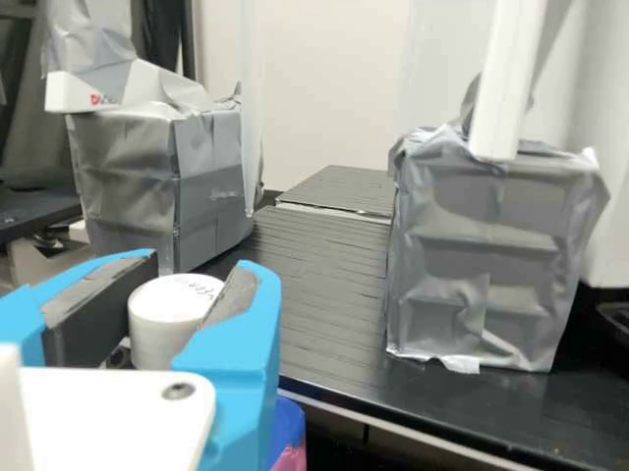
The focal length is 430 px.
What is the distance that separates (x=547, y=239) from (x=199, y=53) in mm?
1229

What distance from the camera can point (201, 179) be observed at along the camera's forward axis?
0.304m

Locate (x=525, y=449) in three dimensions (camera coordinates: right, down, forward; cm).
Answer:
(8.7, 9.0, 18.1)

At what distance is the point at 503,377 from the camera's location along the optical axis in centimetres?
22.6

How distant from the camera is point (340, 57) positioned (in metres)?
1.037

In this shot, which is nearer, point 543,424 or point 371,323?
point 543,424

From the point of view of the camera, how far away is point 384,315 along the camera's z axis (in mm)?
279

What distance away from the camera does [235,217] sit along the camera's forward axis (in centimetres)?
35.7

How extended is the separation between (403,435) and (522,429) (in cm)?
5.2

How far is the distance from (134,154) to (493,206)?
0.736 ft

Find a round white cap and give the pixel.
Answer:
(166, 317)

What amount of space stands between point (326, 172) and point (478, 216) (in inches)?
19.65

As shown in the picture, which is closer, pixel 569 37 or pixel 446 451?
pixel 446 451

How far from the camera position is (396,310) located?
0.232 m

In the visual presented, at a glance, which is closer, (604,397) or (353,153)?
(604,397)

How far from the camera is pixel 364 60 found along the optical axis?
1.020 meters

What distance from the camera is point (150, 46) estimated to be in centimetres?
117.8

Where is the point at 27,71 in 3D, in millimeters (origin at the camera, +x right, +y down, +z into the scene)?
(-702, -397, 1044)
